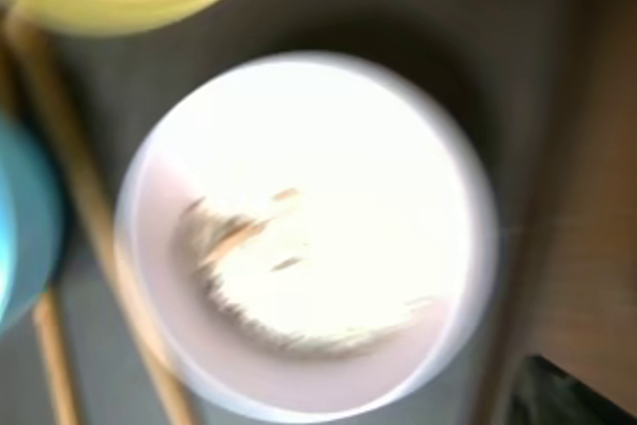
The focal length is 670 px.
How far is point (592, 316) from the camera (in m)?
0.242
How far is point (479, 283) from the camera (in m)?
0.251
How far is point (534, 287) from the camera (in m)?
0.247
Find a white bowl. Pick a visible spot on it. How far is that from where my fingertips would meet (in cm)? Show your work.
Where the fingertips would meet: pixel (237, 412), depth ≈ 9.5 cm
White bowl: pixel (312, 120), depth ≈ 24.4 cm
Ahead = object depth - fingertip depth = 24.4 - 9.5 = 14.9 cm
Right of the fingertips ≈ 2.7 cm
Down from the fingertips ≈ -5.1 cm
Distance = sqrt(ahead^2 + right^2 + down^2) = sqrt(14.9^2 + 2.7^2 + (-5.1)^2) = 16.0 cm
